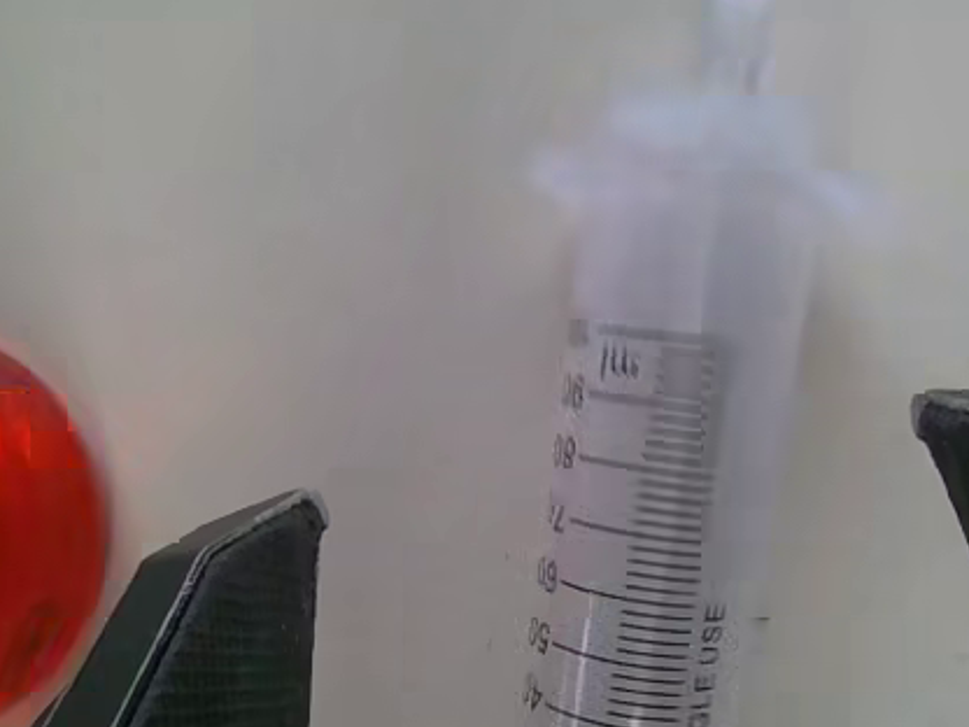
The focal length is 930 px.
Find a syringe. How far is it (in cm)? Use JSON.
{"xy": [669, 490], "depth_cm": 12.6}
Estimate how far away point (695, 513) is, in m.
0.127
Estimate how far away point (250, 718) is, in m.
0.078
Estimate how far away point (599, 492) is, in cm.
12.8
